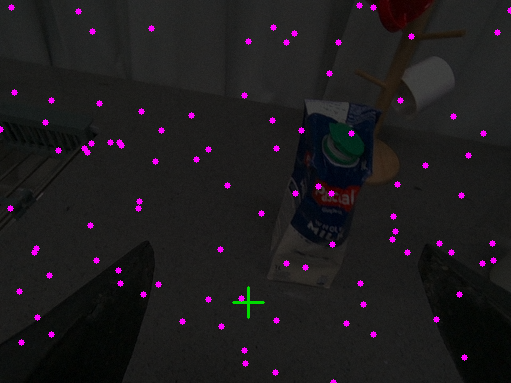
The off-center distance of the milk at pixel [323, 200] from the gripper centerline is 43 millimetres to the right.
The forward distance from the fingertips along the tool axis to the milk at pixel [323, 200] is 136 millimetres.
